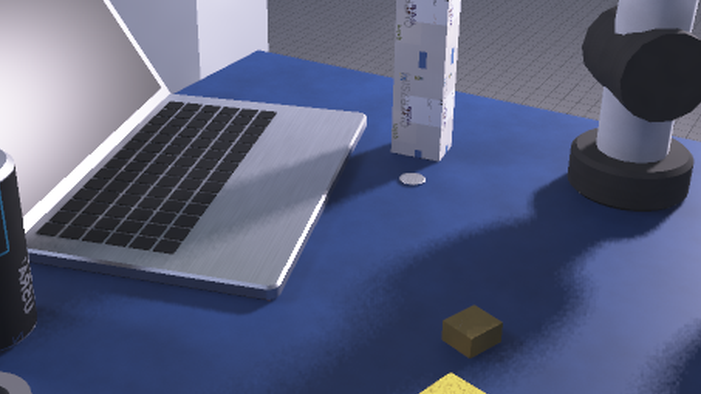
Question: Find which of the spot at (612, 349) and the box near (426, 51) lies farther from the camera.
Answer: The box near (426, 51)

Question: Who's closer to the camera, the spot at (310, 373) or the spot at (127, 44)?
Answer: The spot at (310, 373)

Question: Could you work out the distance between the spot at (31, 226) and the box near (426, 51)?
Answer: Approximately 35.1 cm

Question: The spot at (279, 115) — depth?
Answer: Approximately 89.9 cm

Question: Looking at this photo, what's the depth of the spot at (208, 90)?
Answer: Approximately 98.3 cm

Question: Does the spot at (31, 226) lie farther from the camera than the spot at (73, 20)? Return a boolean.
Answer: False

